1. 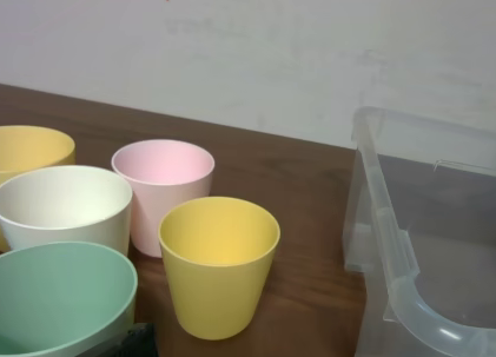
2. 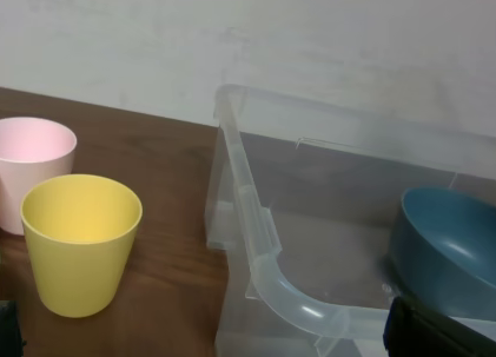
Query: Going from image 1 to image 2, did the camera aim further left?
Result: no
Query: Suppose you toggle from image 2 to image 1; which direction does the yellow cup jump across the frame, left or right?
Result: right
